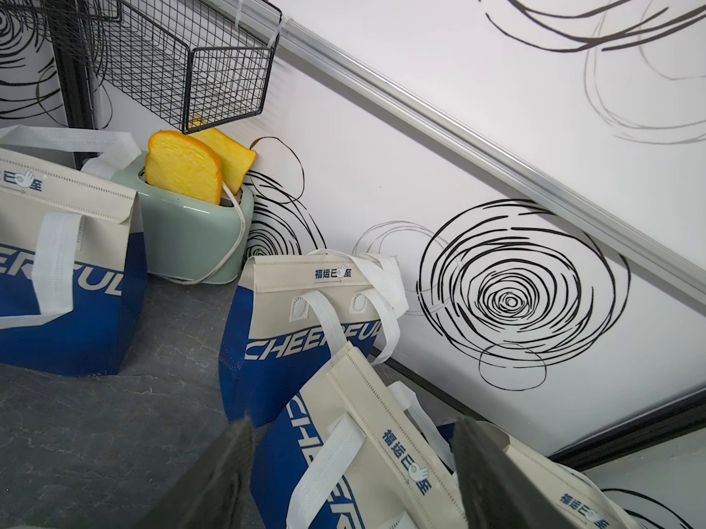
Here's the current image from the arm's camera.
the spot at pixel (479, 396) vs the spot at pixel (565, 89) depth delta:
28.6cm.
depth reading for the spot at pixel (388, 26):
38.3cm.
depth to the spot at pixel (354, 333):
40.9cm.
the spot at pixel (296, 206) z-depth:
57.6cm.
